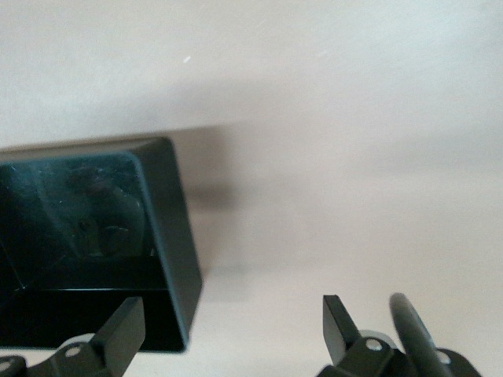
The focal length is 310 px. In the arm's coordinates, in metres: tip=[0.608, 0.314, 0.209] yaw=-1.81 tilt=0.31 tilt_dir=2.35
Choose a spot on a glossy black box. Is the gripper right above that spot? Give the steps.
Glossy black box: at (95, 228)
Spot straight below the gripper: (272, 173)
Error right in the picture ≈ -0.230 m
Error up in the picture ≈ -0.078 m
Picture right, in the arm's axes = (cos(yaw), sin(yaw)) = (cos(-1.81), sin(-1.81)) = (-0.237, -0.972)
Picture up, in the arm's axes = (-sin(yaw), cos(yaw)) = (0.972, -0.237)
Move = error right × picture right + error up × picture up = -0.230 × (-0.237, -0.972) + (-0.078) × (0.972, -0.237) = (-0.021, 0.242) m
New position = tip + move = (0.608, 0.314) + (-0.021, 0.242) = (0.587, 0.556) m
Distance to move = √((-0.021)² + 0.242²) = 0.243 m
Lined up (within 0.02 m)? 0.243 ≥ 0.02, so no
